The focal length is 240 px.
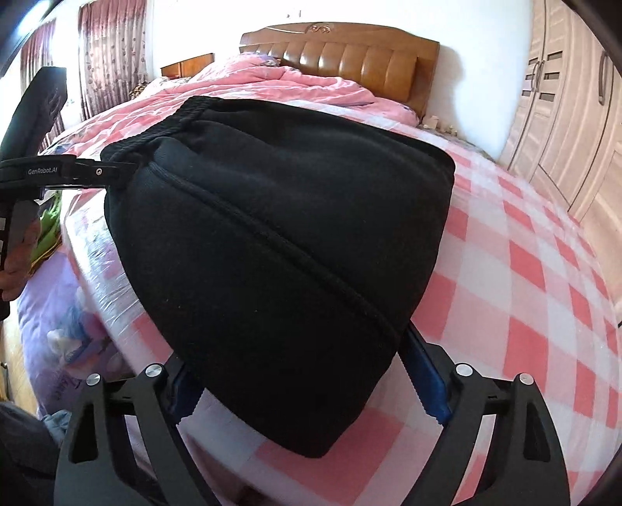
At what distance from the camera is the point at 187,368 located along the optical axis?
3.03 inches

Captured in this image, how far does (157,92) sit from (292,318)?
1.56m

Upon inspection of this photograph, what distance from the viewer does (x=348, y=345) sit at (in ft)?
0.29

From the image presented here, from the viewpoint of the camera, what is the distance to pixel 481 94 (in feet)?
3.38

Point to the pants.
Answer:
(280, 253)

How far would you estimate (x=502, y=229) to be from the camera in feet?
0.74

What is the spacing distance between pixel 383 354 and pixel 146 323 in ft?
0.50

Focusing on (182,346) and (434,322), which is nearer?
(182,346)

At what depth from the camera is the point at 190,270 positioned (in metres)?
0.10

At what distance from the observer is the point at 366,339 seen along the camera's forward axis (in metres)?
0.09

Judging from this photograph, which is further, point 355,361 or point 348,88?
point 348,88

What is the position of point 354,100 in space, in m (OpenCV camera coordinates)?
(0.217, -0.808, 1.027)

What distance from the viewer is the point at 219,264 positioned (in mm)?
98

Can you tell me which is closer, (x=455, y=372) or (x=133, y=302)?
(x=455, y=372)

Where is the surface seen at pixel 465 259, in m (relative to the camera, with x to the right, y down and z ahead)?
(0.142, 0.002, 0.189)

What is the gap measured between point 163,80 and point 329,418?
12.810ft

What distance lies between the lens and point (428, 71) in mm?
1095

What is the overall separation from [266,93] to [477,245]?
98.6 cm
